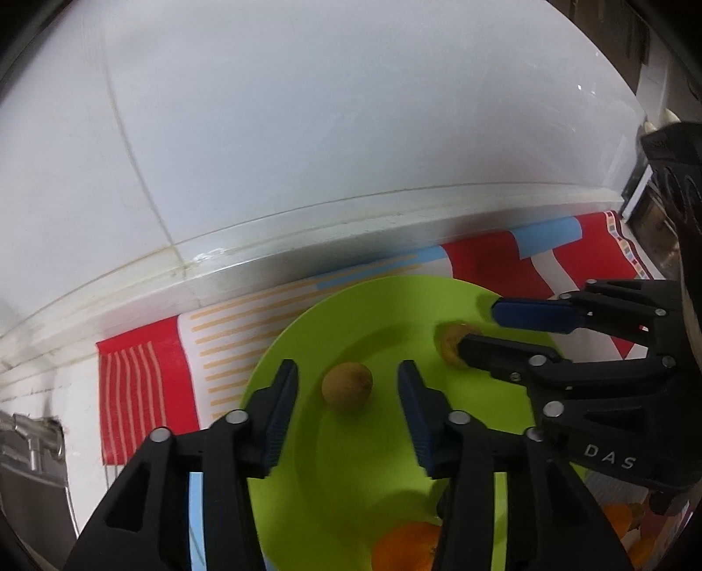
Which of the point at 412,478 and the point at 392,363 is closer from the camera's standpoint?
the point at 412,478

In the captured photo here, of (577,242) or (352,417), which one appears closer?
(352,417)

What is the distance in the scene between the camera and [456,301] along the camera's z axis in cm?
17.2

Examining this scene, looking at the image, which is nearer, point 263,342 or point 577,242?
point 263,342

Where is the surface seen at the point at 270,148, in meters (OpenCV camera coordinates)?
(-0.040, -0.077, 0.120)

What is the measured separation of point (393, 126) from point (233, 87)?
90 millimetres

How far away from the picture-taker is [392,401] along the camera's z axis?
0.145 meters

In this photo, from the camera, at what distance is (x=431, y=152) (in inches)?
6.06

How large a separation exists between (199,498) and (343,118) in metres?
0.229

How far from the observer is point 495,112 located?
13.5cm

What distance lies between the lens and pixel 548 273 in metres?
0.214

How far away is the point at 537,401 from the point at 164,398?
0.201m

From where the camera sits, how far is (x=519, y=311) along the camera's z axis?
0.422 feet

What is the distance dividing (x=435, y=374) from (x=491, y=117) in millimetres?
181

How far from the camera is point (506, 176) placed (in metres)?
0.190

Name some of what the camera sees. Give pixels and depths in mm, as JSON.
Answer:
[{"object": "small round tan fruit", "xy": [347, 385], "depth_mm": 129}, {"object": "round lime-green plastic plate", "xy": [307, 505], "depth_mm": 105}]

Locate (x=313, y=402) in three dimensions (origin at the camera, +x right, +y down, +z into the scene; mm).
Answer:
(-18, 57, 138)

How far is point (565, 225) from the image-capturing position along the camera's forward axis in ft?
0.790
